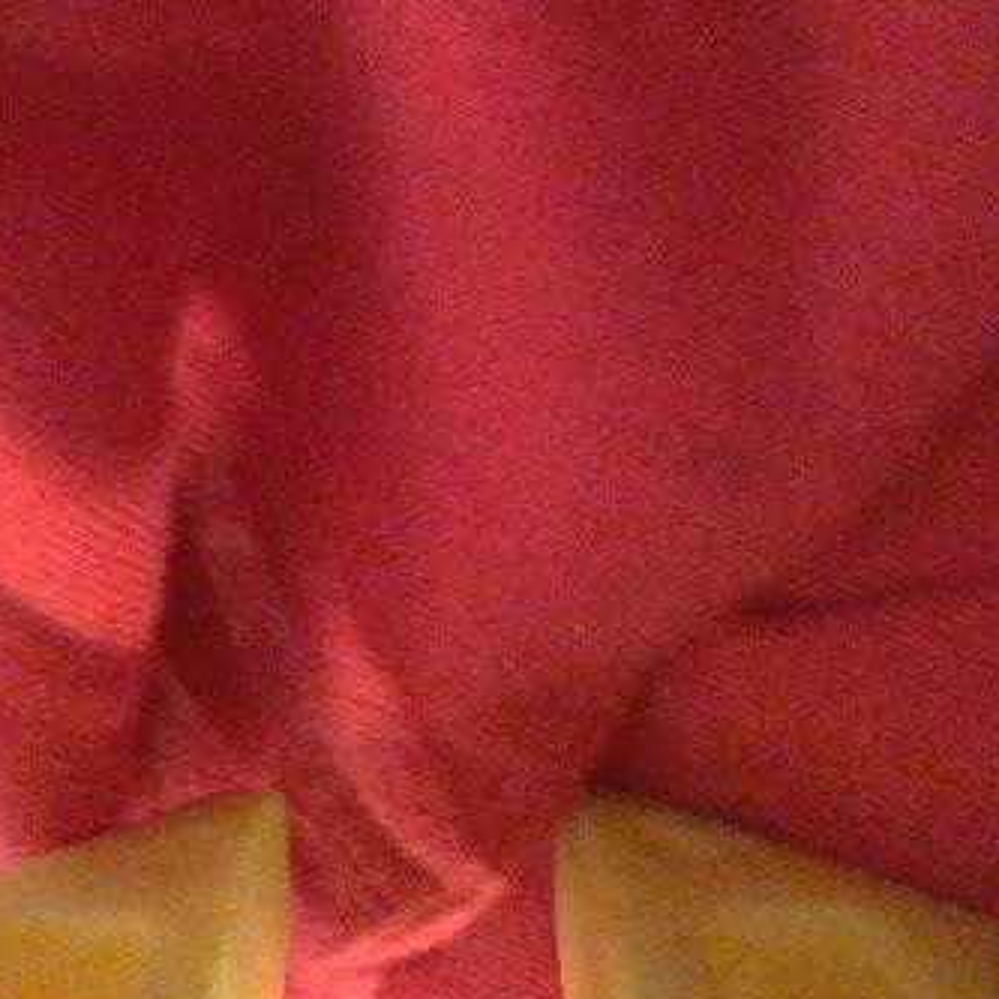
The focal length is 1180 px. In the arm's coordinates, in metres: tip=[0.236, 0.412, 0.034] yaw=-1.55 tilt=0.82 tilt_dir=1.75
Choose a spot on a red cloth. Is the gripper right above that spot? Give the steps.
Red cloth: at (547, 244)
Spot straight below the gripper: (422, 839)
Gap right in the picture ≈ 0.004 m
Gap up in the picture ≈ 0.051 m
Picture right, in the arm's axes = (cos(yaw), sin(yaw)) = (cos(-1.55), sin(-1.55)) = (0.021, -1.000)
Picture up, in the arm's axes = (-sin(yaw), cos(yaw)) = (1.000, 0.021)
Move = gap right × picture right + gap up × picture up = 0.004 × (0.021, -1.000) + 0.051 × (1.000, 0.021) = (0.051, -0.003) m
New position = tip + move = (0.236, 0.412) + (0.051, -0.003) = (0.287, 0.409) m
Distance to move = √(0.051² + (-0.003)²) = 0.051 m
Lined up (within 0.02 m)? 0.051 ≥ 0.02, so no
